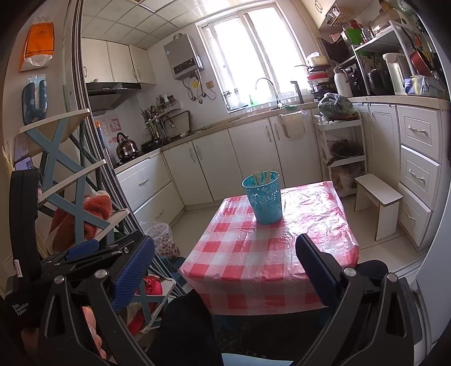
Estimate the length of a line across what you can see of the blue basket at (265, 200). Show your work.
Physical span ≈ 10.8 cm
Opposite edges: (249, 202), (280, 195)
Apparent span = √((280 - 249)² + (202 - 195)²) = 32 px
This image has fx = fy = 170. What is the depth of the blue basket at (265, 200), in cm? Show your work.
Distance from the camera = focal length × physical span / apparent span = 170 × 10.8 / 32 = 57.4 cm
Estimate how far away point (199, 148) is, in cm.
160.1
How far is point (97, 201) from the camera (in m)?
0.369
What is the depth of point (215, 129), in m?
1.487
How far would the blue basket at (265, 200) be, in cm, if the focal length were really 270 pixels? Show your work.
Distance from the camera = focal length × physical span / apparent span = 270 × 10.8 / 32 = 91.1 cm
